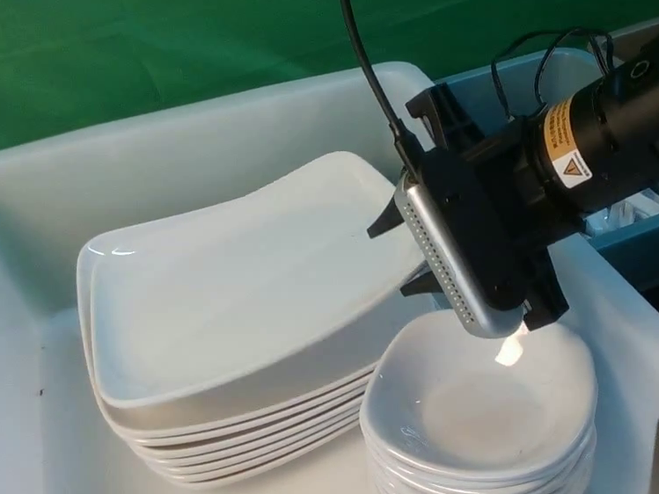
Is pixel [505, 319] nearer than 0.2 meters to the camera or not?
Nope

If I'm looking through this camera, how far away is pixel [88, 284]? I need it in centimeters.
Its depth is about 62.8 centimeters.

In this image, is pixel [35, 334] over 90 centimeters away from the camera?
Nope

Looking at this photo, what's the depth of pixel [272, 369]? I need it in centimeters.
49.9 centimeters.

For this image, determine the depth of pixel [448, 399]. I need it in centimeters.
46.2 centimeters, roughly.

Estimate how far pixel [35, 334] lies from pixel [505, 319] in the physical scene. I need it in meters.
Best guess: 0.463 meters.

